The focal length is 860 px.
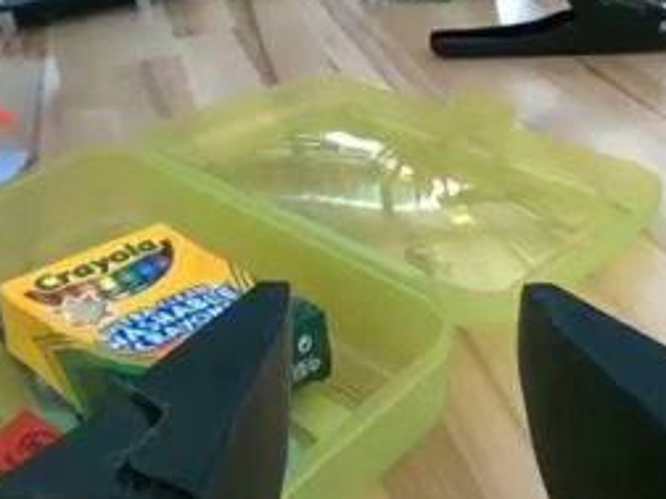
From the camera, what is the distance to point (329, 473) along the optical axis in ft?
0.819

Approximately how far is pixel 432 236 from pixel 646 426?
30.3 centimetres

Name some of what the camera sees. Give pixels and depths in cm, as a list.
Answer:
- yellow-green crayon box (133, 299): 30.8 cm

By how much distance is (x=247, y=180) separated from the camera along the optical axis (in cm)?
42.4

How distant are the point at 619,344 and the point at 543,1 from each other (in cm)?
53.8

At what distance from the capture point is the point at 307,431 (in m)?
0.287

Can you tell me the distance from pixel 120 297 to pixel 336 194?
0.136 m

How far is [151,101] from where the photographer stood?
0.521 m

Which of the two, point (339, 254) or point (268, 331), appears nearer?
point (268, 331)

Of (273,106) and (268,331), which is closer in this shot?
(268,331)

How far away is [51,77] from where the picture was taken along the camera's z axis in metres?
0.568

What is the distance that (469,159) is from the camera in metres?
0.417

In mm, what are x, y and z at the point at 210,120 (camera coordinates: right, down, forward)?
(-63, -67, 439)

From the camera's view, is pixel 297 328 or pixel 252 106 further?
pixel 252 106

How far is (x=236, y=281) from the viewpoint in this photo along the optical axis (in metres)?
0.316

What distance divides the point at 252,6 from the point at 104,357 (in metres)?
0.425

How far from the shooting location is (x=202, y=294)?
30.8 cm

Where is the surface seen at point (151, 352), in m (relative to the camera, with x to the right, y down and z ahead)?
(-0.058, 0.033, 0.279)
